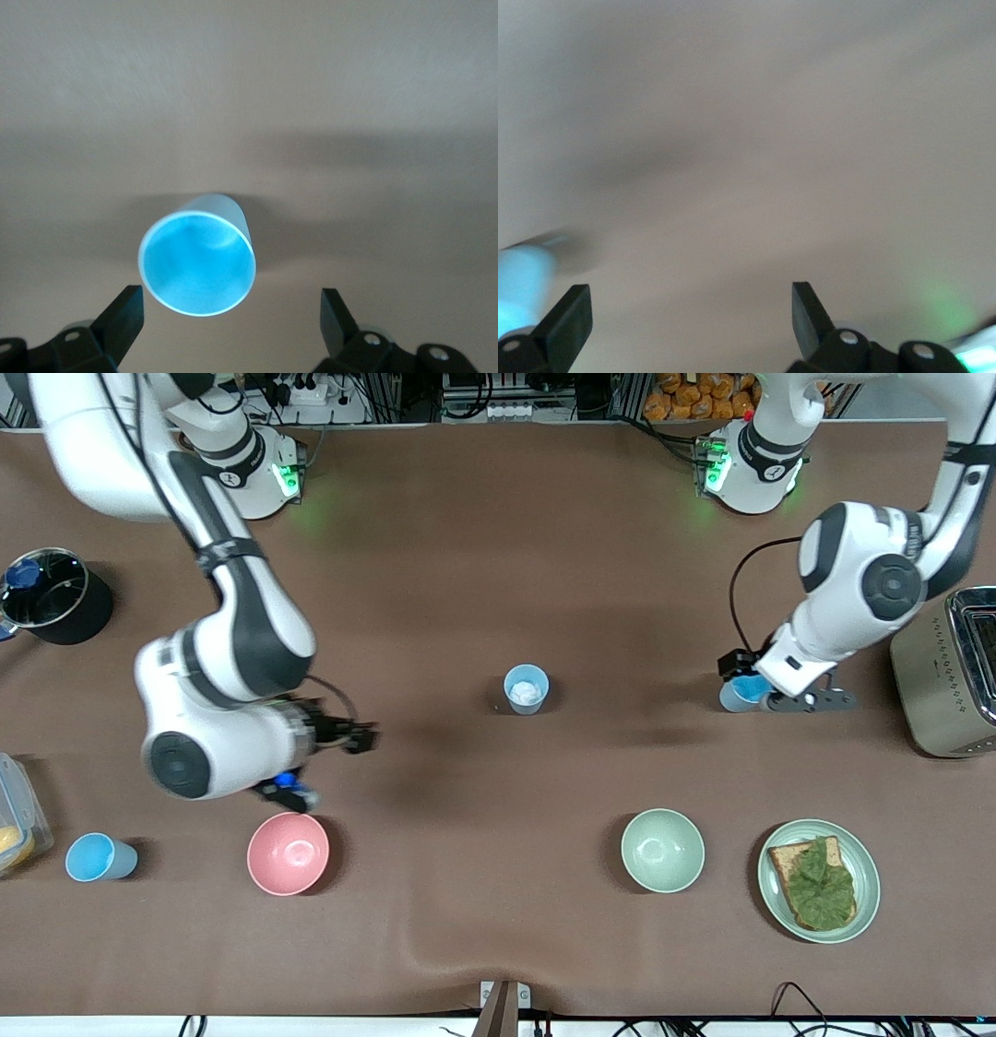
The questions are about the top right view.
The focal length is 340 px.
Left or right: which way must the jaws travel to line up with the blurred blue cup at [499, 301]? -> Left.
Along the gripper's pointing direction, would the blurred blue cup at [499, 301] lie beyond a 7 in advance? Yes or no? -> No.
